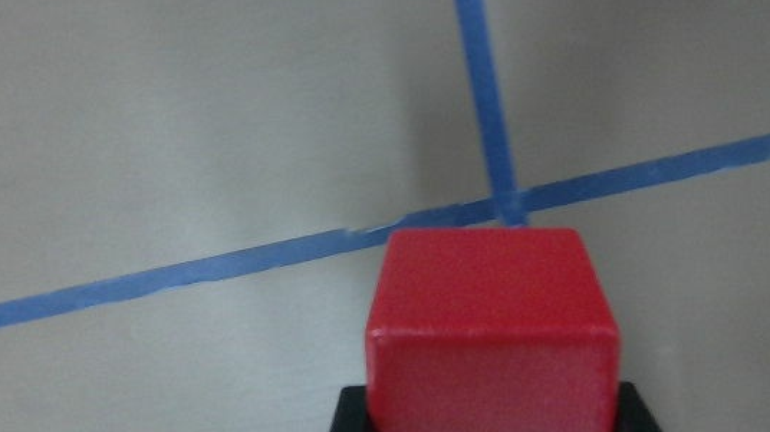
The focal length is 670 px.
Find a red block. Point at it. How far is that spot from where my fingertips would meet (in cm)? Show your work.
Where the fingertips would meet: at (485, 420), depth ~ 16.0 cm
Red block: at (492, 330), depth ~ 12.8 cm
Ahead = object depth - fingertip depth = 12.8 - 16.0 = -3.2 cm
Right of the fingertips ~ -0.1 cm
Down from the fingertips ~ -2.9 cm
Straight-line distance = sqrt(ahead**2 + right**2 + down**2) = sqrt((-3.2)**2 + (-0.1)**2 + (-2.9)**2) = 4.3 cm
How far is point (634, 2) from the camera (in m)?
0.235
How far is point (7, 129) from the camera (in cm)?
24.7
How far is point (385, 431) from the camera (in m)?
0.133
